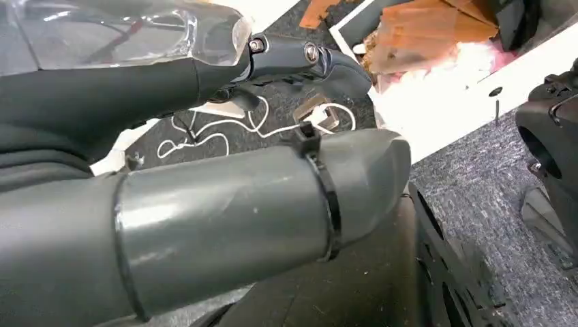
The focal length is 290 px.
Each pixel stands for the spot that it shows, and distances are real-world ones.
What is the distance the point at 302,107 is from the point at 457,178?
35.5cm

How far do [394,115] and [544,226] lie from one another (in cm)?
25.6

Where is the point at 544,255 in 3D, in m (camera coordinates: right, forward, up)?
(0.349, 0.401, -0.127)

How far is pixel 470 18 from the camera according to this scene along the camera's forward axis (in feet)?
1.67

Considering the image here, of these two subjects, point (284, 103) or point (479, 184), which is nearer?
point (479, 184)

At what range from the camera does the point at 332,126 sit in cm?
62.2

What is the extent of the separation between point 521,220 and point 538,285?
0.09 metres

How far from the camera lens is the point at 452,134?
48.1 cm

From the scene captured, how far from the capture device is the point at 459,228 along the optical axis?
18.32 inches

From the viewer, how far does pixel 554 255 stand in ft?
1.30

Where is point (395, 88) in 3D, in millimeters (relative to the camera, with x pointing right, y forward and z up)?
(158, 454, 120)

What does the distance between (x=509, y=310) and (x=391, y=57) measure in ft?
1.37

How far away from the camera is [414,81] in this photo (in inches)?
17.34

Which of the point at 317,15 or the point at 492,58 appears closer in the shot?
the point at 492,58

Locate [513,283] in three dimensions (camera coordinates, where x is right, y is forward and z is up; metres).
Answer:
(0.314, 0.413, -0.169)

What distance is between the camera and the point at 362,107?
1.955 ft

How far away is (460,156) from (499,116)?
85mm

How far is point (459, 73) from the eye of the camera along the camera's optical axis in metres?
0.41

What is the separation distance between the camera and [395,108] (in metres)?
0.45

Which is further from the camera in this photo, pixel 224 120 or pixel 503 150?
pixel 224 120

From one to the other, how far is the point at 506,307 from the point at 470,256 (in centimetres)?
7.7
